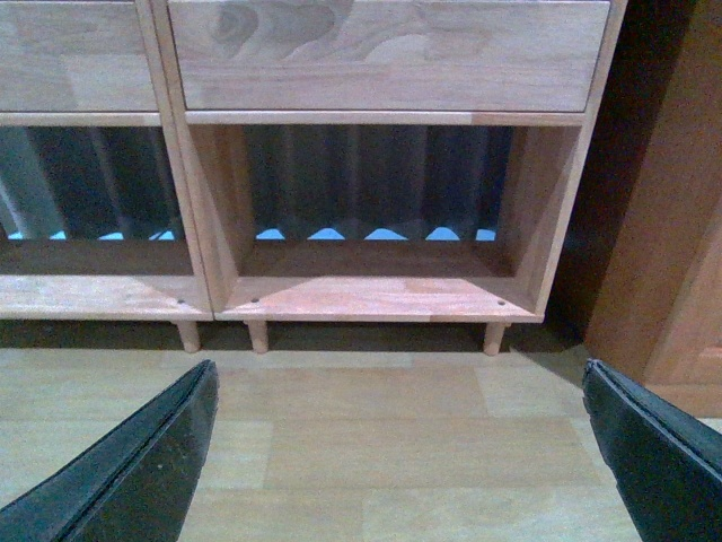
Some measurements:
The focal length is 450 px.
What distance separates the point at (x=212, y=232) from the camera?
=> 77.6 cm
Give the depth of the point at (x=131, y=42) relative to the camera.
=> 56.5 cm
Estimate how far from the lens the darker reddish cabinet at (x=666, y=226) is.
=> 65.4 cm
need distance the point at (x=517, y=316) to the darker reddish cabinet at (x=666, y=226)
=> 28.1 cm
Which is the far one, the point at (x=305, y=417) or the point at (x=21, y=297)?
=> The point at (x=21, y=297)
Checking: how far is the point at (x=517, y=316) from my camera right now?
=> 83.2 cm
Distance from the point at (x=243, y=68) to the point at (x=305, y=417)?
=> 53.9 cm
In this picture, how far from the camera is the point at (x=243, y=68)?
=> 58.3 cm
